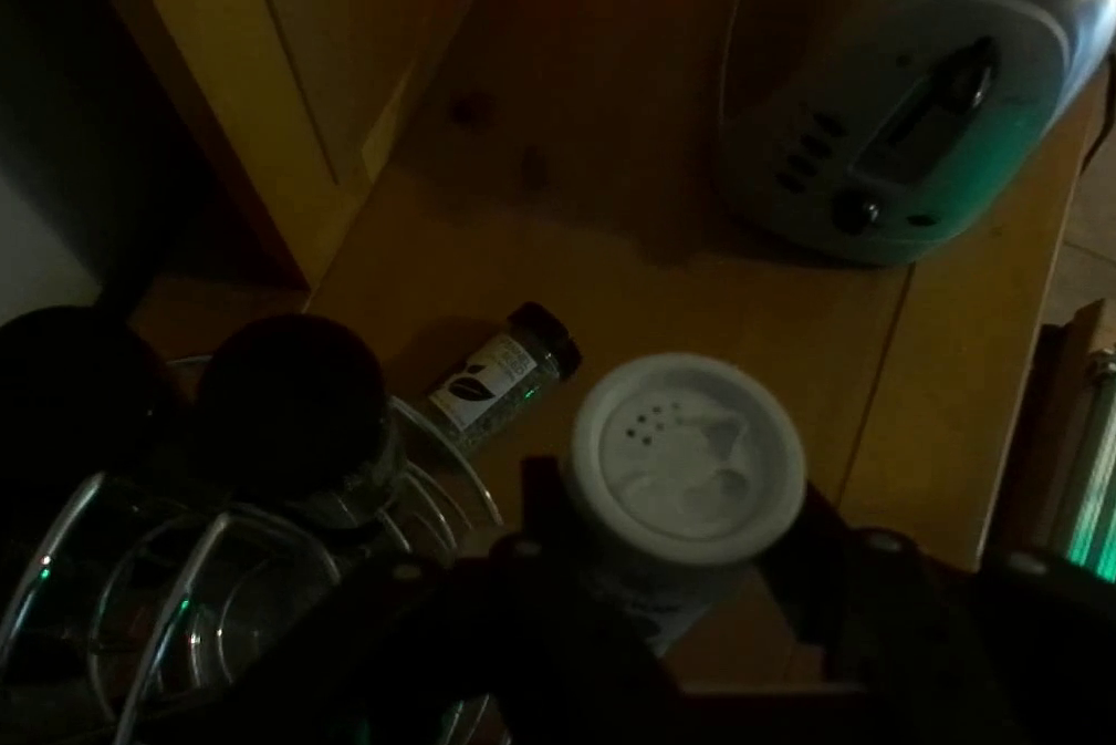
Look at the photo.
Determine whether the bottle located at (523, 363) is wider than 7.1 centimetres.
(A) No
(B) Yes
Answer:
A
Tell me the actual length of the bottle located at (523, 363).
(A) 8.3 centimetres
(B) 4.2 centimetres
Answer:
A
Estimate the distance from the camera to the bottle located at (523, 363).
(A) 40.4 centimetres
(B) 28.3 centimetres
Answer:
A
